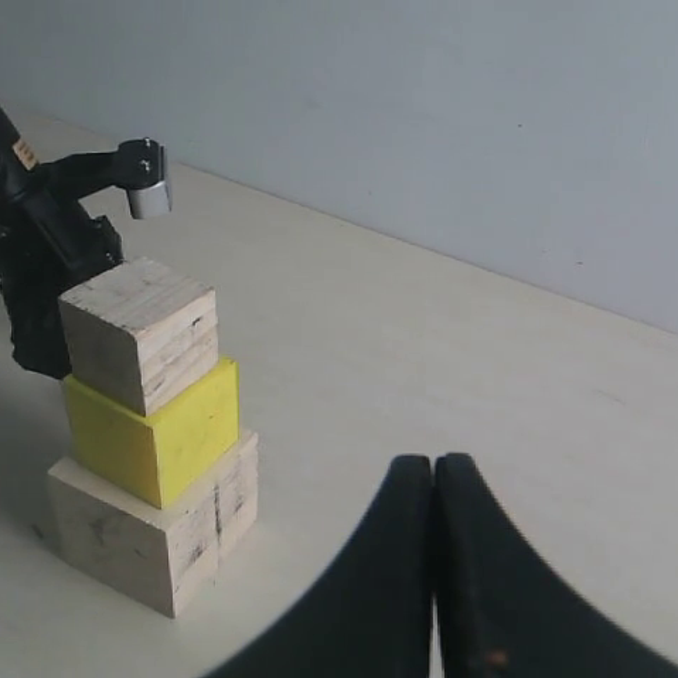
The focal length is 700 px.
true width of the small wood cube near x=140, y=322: 76 mm.
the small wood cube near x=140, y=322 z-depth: 314 mm.
